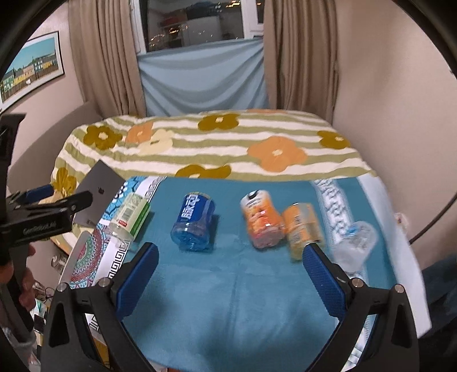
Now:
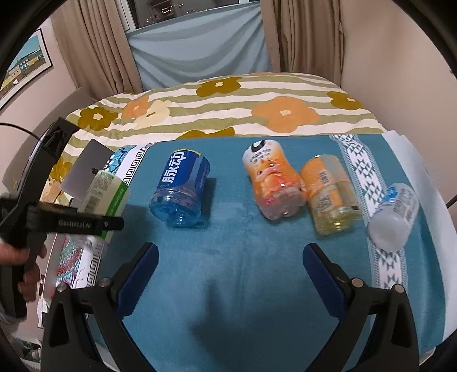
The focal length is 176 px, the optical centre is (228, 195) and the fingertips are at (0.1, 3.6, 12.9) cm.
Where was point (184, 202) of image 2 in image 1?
[198, 233]
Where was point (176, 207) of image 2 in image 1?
[190, 236]
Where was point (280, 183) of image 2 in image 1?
[266, 223]
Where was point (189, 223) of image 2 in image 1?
[199, 248]
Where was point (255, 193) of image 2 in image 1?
[248, 229]
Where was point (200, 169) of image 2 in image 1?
[209, 209]
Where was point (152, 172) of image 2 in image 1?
[167, 205]
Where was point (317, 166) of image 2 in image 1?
[294, 211]
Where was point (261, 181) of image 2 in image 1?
[253, 222]
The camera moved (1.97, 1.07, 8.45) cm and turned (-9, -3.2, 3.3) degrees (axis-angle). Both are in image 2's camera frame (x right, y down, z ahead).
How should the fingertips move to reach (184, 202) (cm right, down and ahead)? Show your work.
In image 1: (198, 233)
Lens distortion: small
Without the rotation = (198, 233) rotated by (9, 3.2, -3.3) degrees = (210, 206)
Parallax in x = 210 - 184 = 26 px
Pixels from centre = 210 - 228 = -18 px
Depth = (focal length · move right - pixels from centre · move ahead) / parallax = (176 · 1.97 - (-18) · 8.45) / 26 = (346.72 - (-152.1)) / 26 = 498.82 / 26 = 19.2 cm
Right of the camera ≈ -5.0 cm
Down from the camera ≈ 0.8 cm
Offset = (right, down, depth) - fingertips = (-5.0, 0.8, 19.2) - (0.1, 3.6, 12.9) = (-5.1, -2.8, 6.3) cm
If I closed now, would that point be between the fingertips? no
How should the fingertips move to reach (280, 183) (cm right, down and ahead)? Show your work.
In image 1: (266, 223)
Lens distortion: too large to triangulate
Depth by eye ≈ 17.3 cm
Right of the camera = (x - centre x) · depth / focal length = (280 - 228) · 17.3 / 176 = 5.1 cm
Down from the camera = (y - centre y) · depth / focal length = (183 - 195) · 17.3 / 176 = -1.2 cm
Offset = (right, down, depth) - fingertips = (5.1, -1.2, 17.3) - (0.1, 3.6, 12.9) = (5.0, -4.8, 4.4) cm
If I closed now, would that point be between the fingertips? no
